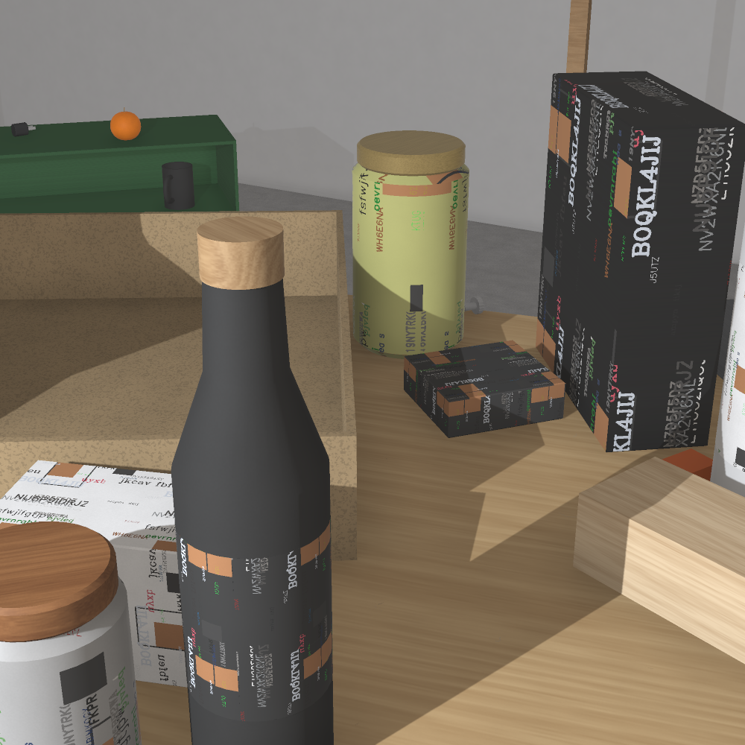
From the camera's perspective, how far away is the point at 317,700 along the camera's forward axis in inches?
19.02

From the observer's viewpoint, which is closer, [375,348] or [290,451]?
[290,451]

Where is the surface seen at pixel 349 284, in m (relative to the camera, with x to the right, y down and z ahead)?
(-0.073, -0.274, 3.740)

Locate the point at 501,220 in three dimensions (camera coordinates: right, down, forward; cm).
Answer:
(45.9, -54.1, 428.4)

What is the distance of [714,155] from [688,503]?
0.21 meters

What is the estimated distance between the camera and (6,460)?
61.4 cm

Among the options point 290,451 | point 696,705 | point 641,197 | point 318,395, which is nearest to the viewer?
point 290,451

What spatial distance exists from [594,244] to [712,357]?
10.1 centimetres

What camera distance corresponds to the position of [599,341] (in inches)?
29.88

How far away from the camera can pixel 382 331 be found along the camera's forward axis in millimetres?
882

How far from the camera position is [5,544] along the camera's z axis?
1.535ft

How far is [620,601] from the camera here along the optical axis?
0.61 m

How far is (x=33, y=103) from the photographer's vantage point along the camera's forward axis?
5196 millimetres

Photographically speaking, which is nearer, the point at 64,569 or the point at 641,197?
the point at 64,569

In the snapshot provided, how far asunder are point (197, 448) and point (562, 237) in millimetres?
451

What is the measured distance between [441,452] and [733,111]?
129.74 inches

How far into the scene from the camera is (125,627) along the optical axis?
0.47 metres
